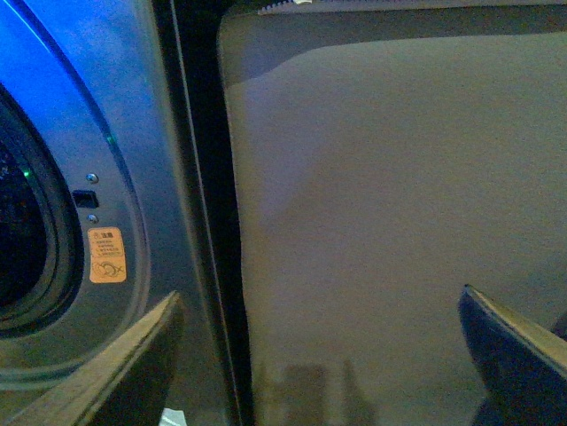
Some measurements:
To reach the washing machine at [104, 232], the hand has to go left.
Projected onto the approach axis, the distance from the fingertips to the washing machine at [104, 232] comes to 18.3 centimetres.
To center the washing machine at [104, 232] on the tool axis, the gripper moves 16.5 centimetres left and 9.6 centimetres down.
